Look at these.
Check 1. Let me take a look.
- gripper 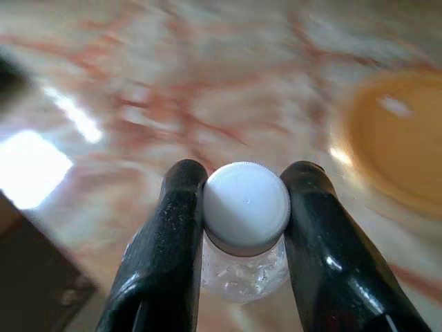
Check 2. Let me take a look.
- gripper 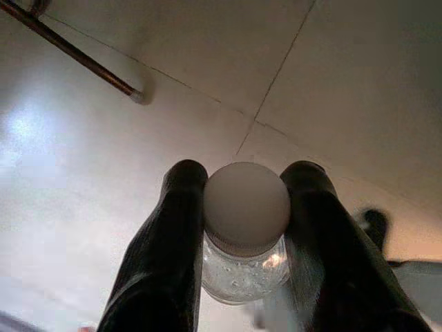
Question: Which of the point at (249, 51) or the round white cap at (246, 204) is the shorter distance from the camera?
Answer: round white cap at (246, 204)

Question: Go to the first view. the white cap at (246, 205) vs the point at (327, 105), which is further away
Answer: point at (327, 105)

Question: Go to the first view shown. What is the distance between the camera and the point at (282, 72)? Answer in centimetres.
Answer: 34

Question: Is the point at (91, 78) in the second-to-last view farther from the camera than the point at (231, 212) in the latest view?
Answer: Yes.

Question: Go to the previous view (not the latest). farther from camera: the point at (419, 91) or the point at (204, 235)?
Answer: point at (419, 91)

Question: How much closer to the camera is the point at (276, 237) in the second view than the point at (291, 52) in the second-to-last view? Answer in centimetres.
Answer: 28

